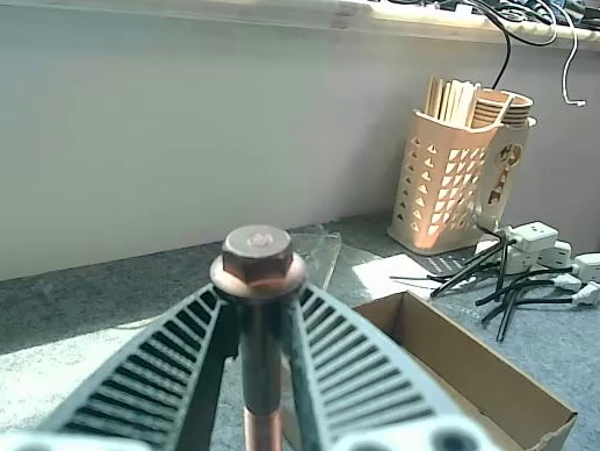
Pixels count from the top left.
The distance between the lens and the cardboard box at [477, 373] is 404 millimetres.
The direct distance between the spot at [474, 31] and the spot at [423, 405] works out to 633 millimetres.
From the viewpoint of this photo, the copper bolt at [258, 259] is 103 millimetres away.
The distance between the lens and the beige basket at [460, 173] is 603 millimetres.
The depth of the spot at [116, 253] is 520 millimetres.
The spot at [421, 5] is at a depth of 627 millimetres.
